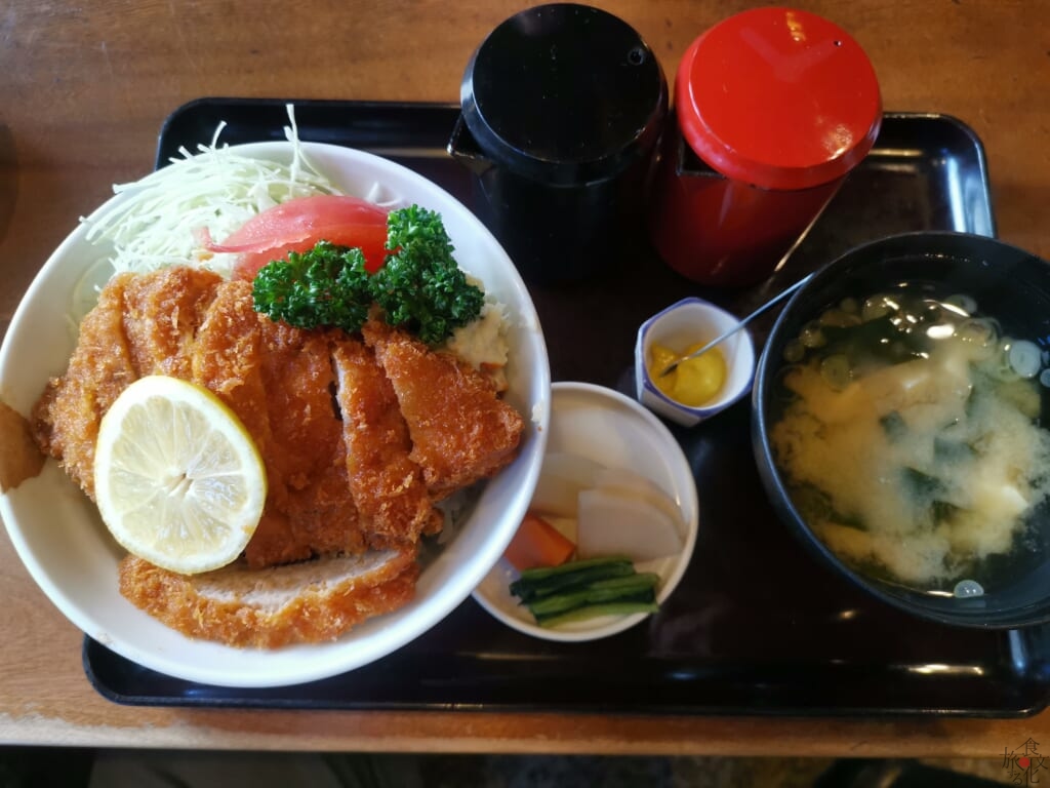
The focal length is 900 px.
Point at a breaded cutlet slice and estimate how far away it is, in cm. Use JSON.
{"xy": [273, 598], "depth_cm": 27.4}
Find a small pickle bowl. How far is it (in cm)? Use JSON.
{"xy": [614, 468], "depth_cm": 33.3}
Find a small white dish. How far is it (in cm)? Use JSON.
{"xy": [612, 447], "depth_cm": 33.7}
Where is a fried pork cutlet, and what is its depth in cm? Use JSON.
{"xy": [306, 440], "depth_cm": 27.8}
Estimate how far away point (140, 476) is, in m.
0.27
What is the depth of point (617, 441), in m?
0.34
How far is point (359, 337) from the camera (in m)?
0.29
